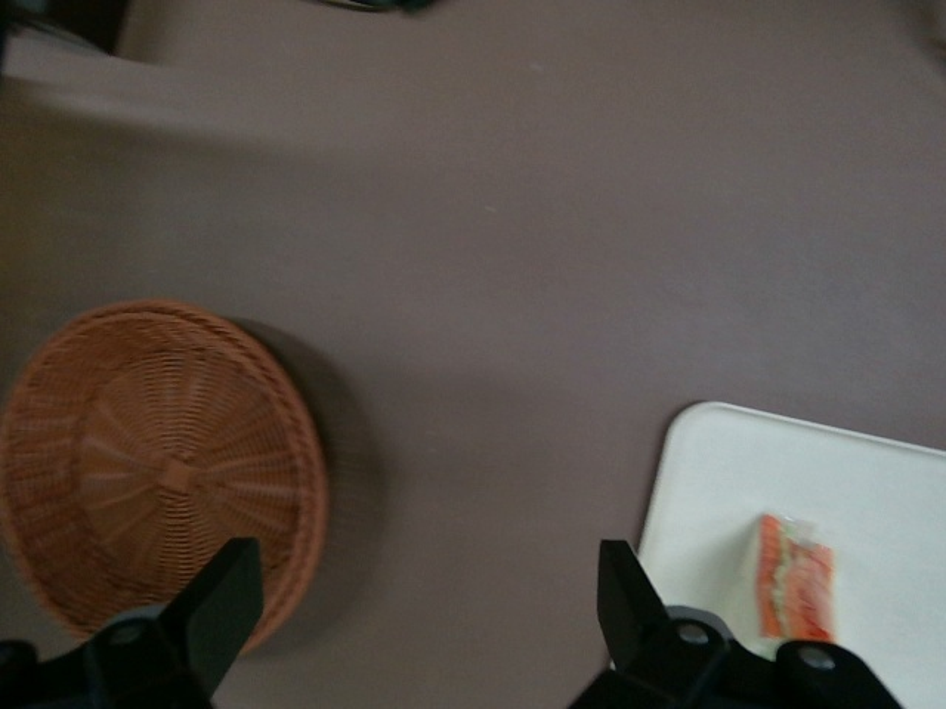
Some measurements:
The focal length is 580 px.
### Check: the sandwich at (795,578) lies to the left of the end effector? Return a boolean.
false

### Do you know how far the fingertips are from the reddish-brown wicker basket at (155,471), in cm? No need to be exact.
around 42 cm

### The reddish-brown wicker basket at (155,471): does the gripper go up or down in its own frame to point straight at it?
down

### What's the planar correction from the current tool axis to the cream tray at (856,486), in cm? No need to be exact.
right: 29 cm, down: 8 cm

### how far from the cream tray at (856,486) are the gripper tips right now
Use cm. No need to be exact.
around 38 cm

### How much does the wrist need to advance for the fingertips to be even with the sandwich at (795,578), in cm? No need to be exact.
around 19 cm

